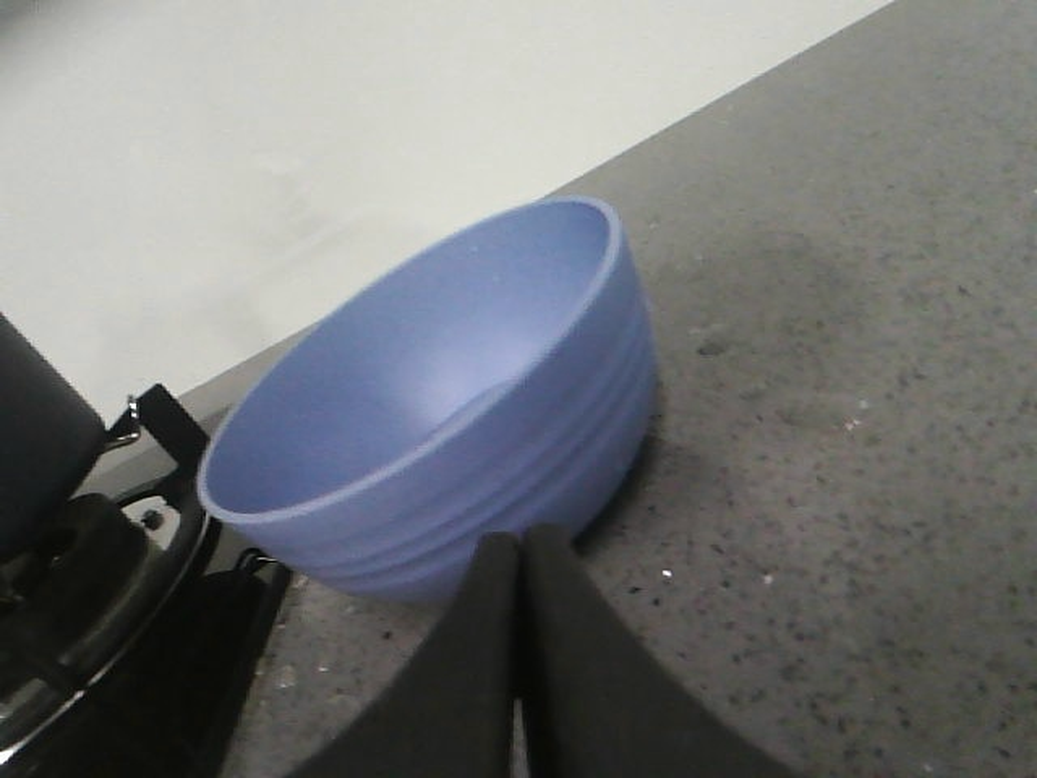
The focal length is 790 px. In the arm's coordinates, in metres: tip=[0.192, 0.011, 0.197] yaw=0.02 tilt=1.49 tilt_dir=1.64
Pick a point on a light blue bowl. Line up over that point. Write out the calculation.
Light blue bowl: at (465, 446)
Spot straight below the gripper: below the picture
Error right in the picture ~ -0.018 m
Error up in the picture ~ 0.059 m
Picture right, in the arm's axes = (cos(yaw), sin(yaw)) = (cos(0.02), sin(0.02)) = (1.000, 0.020)
Picture up, in the arm's axes = (-sin(yaw), cos(yaw)) = (-0.020, 1.000)
Move = error right * picture right + error up * picture up = -0.018 * (1.000, 0.020) + 0.059 * (-0.020, 1.000) = (-0.019, 0.059) m
Goal = tip + move = (0.192, 0.011) + (-0.019, 0.059) = (0.173, 0.070) m
Length of the move = sqrt((-0.019)**2 + 0.059**2) = 0.062 m
Already lined up (within 0.02 m)? 0.062 >= 0.02, so no
